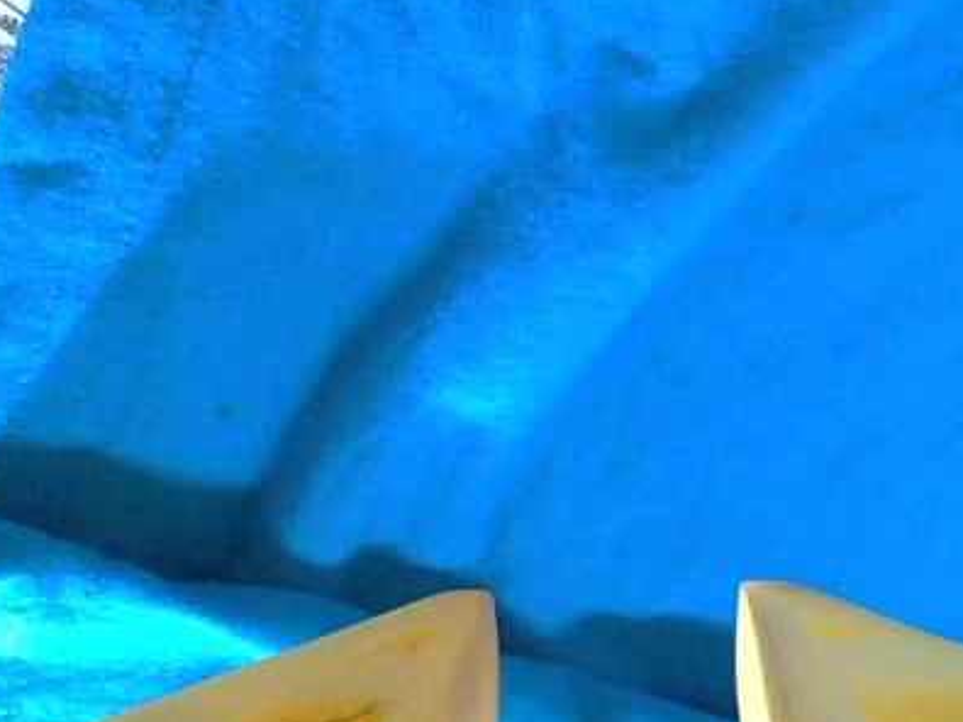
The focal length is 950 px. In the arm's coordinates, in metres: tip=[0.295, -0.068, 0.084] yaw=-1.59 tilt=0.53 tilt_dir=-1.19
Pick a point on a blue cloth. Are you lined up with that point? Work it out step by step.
Blue cloth: at (605, 164)
Where the gripper would land: (420, 417)
Error right in the image ≈ 0.033 m
Error up in the image ≈ 0.037 m
Image right, in the arm's axes = (cos(yaw), sin(yaw)) = (cos(-1.59), sin(-1.59)) = (-0.019, -1.000)
Image up, in the arm's axes = (-sin(yaw), cos(yaw)) = (1.000, -0.019)
Move = error right * image right + error up * image up = 0.033 * (-0.019, -1.000) + 0.037 * (1.000, -0.019) = (0.036, -0.034) m
Target = tip + move = (0.295, -0.068) + (0.036, -0.034) = (0.331, -0.102) m
Distance to move = sqrt(0.036^2 + (-0.034)^2) = 0.050 m
Lined up (within 0.02 m)? 0.050 >= 0.02, so no
